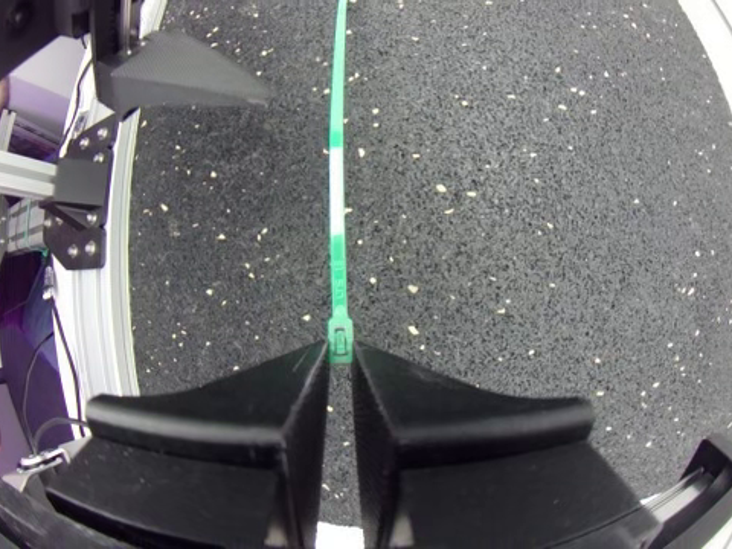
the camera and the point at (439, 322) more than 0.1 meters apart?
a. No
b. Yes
b

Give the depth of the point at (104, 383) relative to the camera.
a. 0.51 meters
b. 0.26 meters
b

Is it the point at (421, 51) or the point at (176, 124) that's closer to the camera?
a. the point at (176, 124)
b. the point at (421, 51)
b

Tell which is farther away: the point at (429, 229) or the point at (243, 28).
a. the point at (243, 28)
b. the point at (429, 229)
a

